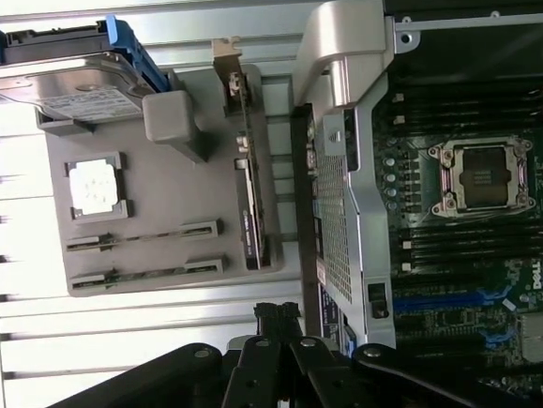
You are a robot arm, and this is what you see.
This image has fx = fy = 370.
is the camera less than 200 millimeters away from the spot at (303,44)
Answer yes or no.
no
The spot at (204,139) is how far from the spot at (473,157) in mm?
approximately 258 millimeters
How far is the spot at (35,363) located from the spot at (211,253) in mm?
approximately 217 millimeters
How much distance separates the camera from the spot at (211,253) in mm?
approximately 360 millimeters
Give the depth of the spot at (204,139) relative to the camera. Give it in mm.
approximately 352 millimeters
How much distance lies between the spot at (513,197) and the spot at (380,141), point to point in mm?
approximately 139 millimeters
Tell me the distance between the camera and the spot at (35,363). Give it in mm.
approximately 366 millimeters
